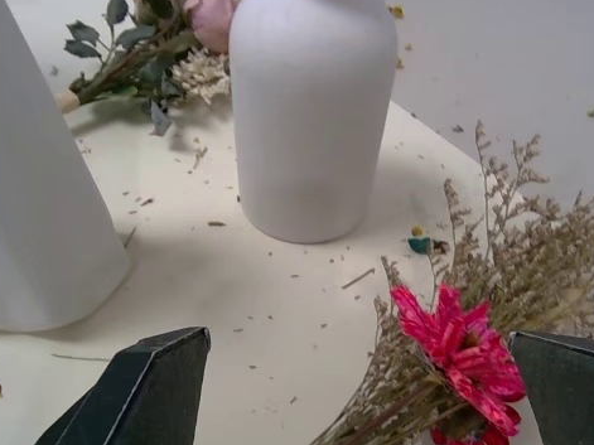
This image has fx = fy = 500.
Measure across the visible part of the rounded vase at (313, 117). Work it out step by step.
Physical span ~ 8.0 cm
Opposite edges: (233, 117), (385, 117)
Span in the image = 385 - 233 = 152 px
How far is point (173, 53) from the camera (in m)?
0.347
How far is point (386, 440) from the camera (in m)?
0.212
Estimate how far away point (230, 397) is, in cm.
22.8
